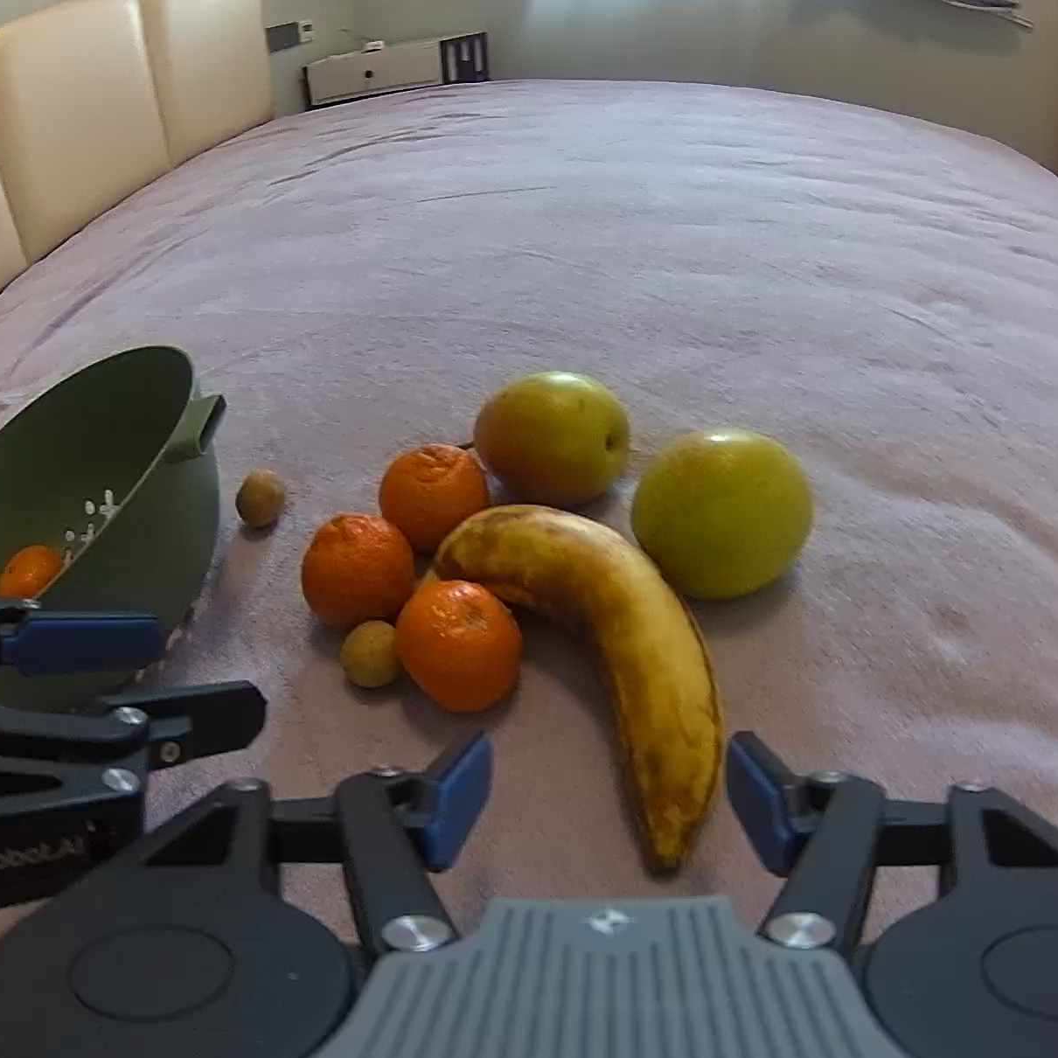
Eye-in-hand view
For the yellow-green apple near (720, 511), the width is 69 millimeters.
Straight-line distance, the spotted banana near (620, 612) to the yellow-green apple near (720, 511): 52 millimeters.
In the real scene, the pear near (552, 436) and the small brown fruit near (370, 654) are separated by 113 millimeters, point to point.
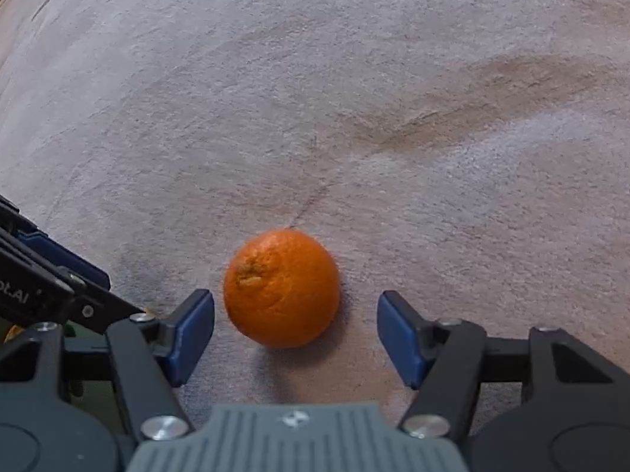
For the orange near (282, 287), the width is 47 millimeters.
Straight-line distance, the pink bedspread near (422, 30) to the orange near (282, 287): 143 millimeters.
